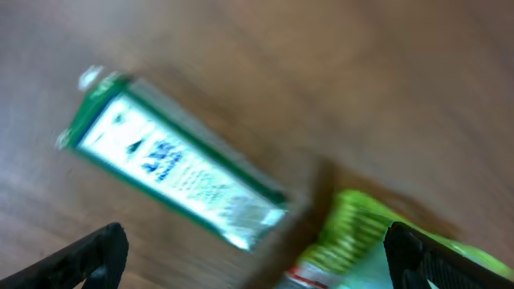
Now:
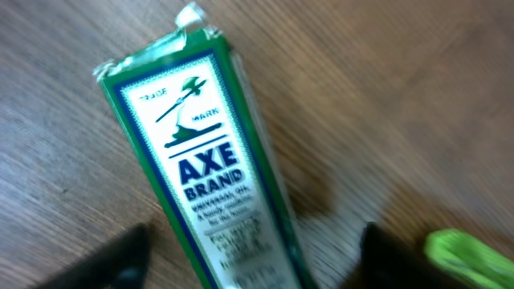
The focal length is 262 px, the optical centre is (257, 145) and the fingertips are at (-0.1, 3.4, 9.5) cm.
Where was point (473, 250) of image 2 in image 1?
[366, 204]
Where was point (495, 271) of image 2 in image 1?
[376, 214]
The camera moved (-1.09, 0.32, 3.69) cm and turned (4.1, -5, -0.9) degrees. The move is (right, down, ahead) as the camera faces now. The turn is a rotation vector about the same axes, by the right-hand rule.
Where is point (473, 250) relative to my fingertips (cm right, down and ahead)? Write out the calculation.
In image 1: (366, 204)
Lens distortion: small
Corrected for the turn = (366, 204) rotated by (-4.1, 5, 0.9) degrees = (395, 229)
Shift in x = 395 − 473 = -78 px
Pixels from centre = 395 − 257 = 138 px
Depth = (focal length × move right − pixels from centre × move ahead) / shift = (262 × (-1.09) − 138 × 3.69) / (-78) = (-285.58 − 509.22) / (-78) = -794.8 / (-78) = 10.2 cm
Right of the camera = (x − centre x) × depth / focal length = (473 − 257) × 10.2 / 262 = 8.4 cm
Down from the camera = (y − centre y) × depth / focal length = (250 − 145) × 10.2 / 262 = 4.1 cm
From the fingertips = (right, down, depth) − fingertips = (8.4, 4.1, 10.2) − (-0.1, 3.4, 9.5) = (8.5, 0.7, 0.7) cm
Between the fingers? no
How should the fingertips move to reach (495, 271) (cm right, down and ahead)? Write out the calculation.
In image 1: (376, 214)
Lens distortion: small
Corrected for the turn = (376, 214) rotated by (-4.1, 5, 0.9) degrees = (407, 240)
Shift in x = 407 − 495 = -88 px
Pixels from centre = 407 − 257 = 150 px
Depth = (focal length × move right − pixels from centre × move ahead) / shift = (262 × (-1.09) − 150 × 3.69) / (-88) = (-285.58 − 553.5) / (-88) = -839.08 / (-88) = 9.5 cm
Right of the camera ≈ 8.8 cm
Down from the camera ≈ 4.7 cm
From the fingertips = (right, down, depth) − fingertips = (8.8, 4.7, 9.5) − (-0.1, 3.4, 9.5) = (8.9, 1.3, 0.0) cm
Between the fingers? no
